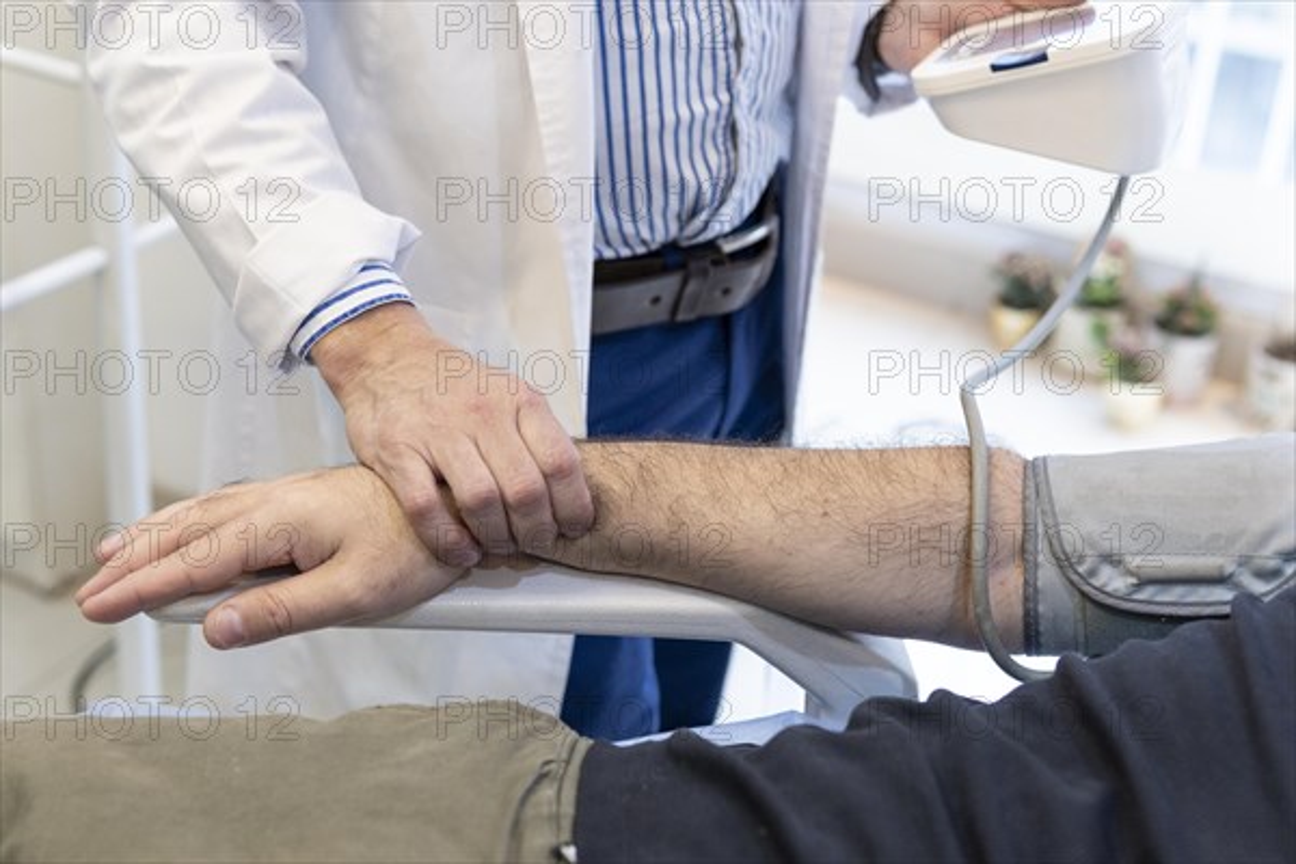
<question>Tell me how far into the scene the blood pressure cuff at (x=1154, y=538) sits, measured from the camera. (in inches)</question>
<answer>About 44.7 in.</answer>
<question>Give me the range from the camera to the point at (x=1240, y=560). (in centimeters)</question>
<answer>It's about 112.4 cm away.</answer>
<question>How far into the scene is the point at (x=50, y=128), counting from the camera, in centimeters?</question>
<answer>Its depth is about 162.2 cm.</answer>
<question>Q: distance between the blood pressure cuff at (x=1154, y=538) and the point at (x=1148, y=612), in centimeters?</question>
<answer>They're about 3.7 cm apart.</answer>
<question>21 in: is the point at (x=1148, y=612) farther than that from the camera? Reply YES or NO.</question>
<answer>YES</answer>
